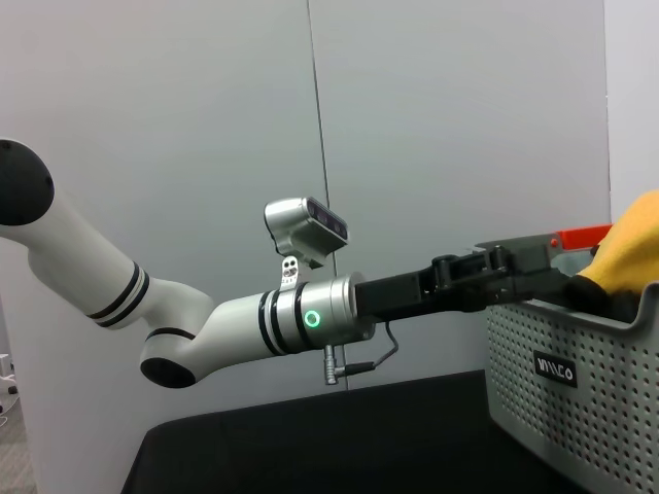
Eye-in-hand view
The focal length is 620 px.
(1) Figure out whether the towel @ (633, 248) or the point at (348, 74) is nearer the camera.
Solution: The towel @ (633, 248).
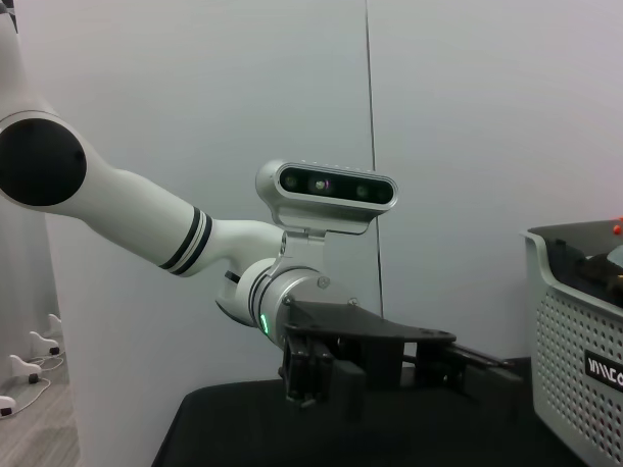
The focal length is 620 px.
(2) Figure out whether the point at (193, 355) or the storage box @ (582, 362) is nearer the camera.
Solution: The storage box @ (582, 362).
